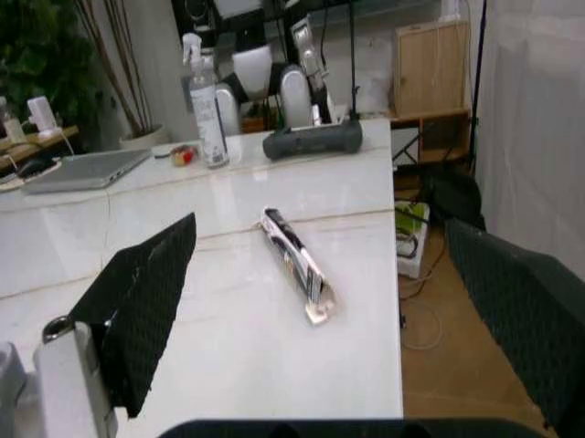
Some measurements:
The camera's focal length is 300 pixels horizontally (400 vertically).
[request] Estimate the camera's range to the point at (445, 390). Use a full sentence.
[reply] Relative to the camera, the point at (445, 390) sits at a depth of 1.076 meters.
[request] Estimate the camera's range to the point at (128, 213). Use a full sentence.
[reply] Relative to the camera, the point at (128, 213) sits at a depth of 0.611 meters.
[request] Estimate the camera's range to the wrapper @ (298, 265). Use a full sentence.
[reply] Relative to the camera, the wrapper @ (298, 265) sits at a depth of 0.338 meters.
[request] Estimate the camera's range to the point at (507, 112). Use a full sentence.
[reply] Relative to the camera, the point at (507, 112) sits at a depth of 1.254 meters.
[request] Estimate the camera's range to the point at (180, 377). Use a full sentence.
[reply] Relative to the camera, the point at (180, 377) sits at a depth of 0.291 meters.
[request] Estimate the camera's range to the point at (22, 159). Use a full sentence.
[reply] Relative to the camera, the point at (22, 159) sits at a depth of 1.520 meters.
